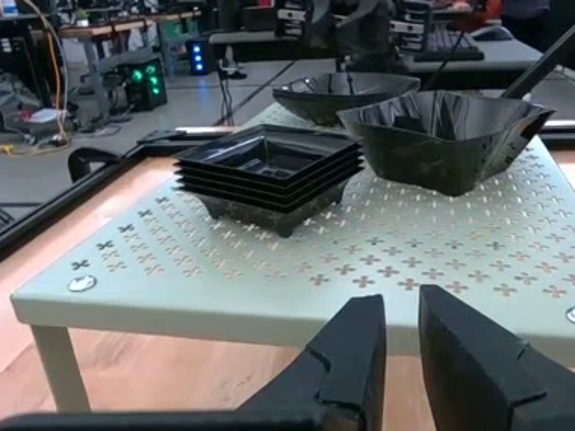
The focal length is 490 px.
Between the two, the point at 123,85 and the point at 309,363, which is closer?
the point at 309,363

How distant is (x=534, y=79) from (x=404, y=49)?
0.871 feet

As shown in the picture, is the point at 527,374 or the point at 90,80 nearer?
the point at 527,374

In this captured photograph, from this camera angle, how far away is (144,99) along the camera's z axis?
13.721 ft

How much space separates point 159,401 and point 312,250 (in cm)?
18.3

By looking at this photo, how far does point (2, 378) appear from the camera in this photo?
0.361 metres

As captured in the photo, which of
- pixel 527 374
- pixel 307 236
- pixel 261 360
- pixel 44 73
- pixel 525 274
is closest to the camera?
pixel 527 374

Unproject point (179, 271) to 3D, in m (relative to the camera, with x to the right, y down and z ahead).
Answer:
(-0.041, 0.022, 0.198)

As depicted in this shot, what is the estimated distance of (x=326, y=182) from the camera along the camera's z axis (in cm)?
22.2

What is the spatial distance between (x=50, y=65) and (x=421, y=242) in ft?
13.959

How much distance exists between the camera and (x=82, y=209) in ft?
2.109

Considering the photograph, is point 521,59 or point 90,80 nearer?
point 521,59

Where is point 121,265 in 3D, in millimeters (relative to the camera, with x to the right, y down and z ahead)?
(-66, 20, 207)

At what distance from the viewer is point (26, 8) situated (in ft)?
12.416

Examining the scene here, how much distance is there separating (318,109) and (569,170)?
0.432 m

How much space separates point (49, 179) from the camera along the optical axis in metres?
3.092

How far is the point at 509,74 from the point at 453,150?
0.943 metres

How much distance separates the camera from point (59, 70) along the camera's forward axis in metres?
3.837

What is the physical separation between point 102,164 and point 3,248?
0.869ft

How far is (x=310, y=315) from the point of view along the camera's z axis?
16.6 cm

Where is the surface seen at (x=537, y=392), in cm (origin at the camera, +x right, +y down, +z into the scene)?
(3.1, 2.2, 5.7)

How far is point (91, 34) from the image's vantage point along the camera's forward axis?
11.994 ft

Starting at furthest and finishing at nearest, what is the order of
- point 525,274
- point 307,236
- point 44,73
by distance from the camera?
point 44,73
point 307,236
point 525,274
